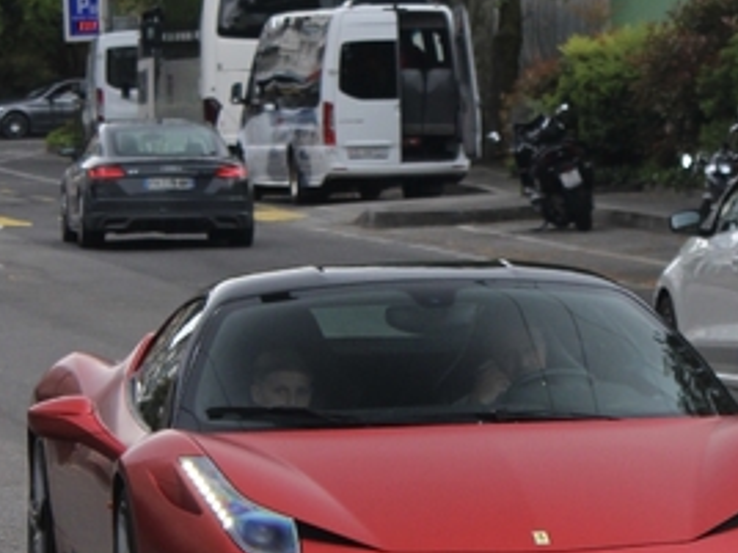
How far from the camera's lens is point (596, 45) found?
45297 millimetres

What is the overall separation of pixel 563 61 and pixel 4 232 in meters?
9.51

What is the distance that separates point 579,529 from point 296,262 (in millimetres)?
23611

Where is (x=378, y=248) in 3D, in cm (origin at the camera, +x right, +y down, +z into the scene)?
(10, -30, 3563)

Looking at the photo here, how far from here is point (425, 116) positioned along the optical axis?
45.8 m

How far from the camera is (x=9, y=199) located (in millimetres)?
51568

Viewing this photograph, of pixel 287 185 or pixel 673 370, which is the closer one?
pixel 673 370

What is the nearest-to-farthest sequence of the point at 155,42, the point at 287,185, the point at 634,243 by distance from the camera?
the point at 634,243
the point at 287,185
the point at 155,42

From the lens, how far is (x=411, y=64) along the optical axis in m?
45.8

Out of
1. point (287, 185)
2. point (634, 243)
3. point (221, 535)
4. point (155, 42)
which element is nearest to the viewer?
point (221, 535)

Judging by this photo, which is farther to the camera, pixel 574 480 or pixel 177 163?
pixel 177 163

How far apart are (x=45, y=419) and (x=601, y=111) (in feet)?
113

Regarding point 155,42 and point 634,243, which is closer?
point 634,243

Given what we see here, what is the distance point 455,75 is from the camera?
46087 millimetres

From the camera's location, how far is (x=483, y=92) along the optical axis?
172ft

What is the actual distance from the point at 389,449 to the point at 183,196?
2704 cm

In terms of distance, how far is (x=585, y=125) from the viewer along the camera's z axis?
44424mm

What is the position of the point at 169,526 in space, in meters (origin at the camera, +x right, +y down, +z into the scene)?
(-0.51, 0.64, 8.42)

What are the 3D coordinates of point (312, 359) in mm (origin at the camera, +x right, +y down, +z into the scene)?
(-158, 232, 9286)

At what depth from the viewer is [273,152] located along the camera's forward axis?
47.5m

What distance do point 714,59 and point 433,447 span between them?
33.2m

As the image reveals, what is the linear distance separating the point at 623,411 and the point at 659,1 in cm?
5303

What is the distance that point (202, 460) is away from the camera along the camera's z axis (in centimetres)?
859
